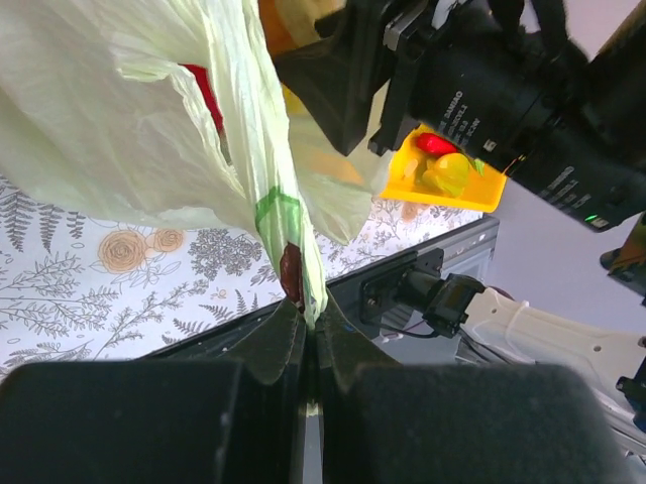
> The spot at pixel [626, 217] or the spot at pixel [351, 162]: which one is farther away from the camera?
The spot at pixel [351, 162].
> How far are the spot at pixel [459, 352] and the spot at pixel [626, 217] from each other? Give it in centimetres.
Roughly 79 cm.
> The spot at pixel [274, 228] nearer to the lens than the spot at pixel [158, 299]?
Yes.
> am i right that the spot at pixel [255, 177] is further from camera than the spot at pixel [459, 352]
No.
> What's the camera's distance to the spot at pixel [174, 456]? Give it in centimetres.
Roughly 3 cm.
